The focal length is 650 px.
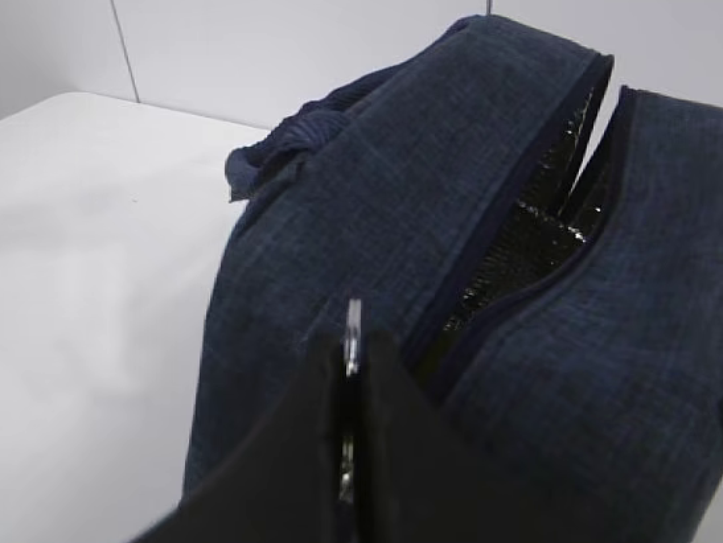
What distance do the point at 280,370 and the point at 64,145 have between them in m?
0.610

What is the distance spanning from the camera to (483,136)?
7.37 inches

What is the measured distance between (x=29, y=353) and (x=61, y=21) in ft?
1.579

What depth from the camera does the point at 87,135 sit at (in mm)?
688

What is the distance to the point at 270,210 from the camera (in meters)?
0.173

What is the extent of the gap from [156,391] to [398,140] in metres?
0.258

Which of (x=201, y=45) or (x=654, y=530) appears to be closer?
(x=654, y=530)

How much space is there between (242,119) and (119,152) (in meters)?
0.128

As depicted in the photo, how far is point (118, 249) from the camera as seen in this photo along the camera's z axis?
1.651 feet

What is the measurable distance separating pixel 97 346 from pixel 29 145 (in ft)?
1.213

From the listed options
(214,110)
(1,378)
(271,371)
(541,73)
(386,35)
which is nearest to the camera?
(271,371)

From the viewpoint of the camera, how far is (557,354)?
5.71 inches

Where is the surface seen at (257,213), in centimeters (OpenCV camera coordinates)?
(-2.8, -1.6, 17.5)

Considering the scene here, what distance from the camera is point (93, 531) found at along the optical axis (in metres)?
0.311

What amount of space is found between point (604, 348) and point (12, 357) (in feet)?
1.268

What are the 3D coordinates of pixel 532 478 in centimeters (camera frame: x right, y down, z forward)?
(3.4, 4.1, 13.1)

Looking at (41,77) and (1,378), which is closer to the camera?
(1,378)

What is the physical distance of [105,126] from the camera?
0.706 m

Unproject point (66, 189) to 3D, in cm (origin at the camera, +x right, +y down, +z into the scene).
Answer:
(-27.1, -7.6, 59.4)

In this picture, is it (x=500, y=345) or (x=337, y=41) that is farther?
(x=337, y=41)

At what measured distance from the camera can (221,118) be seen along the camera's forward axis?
690 millimetres

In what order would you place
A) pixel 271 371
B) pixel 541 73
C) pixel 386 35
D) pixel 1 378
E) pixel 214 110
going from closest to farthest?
pixel 271 371
pixel 541 73
pixel 1 378
pixel 386 35
pixel 214 110

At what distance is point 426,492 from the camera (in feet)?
0.240
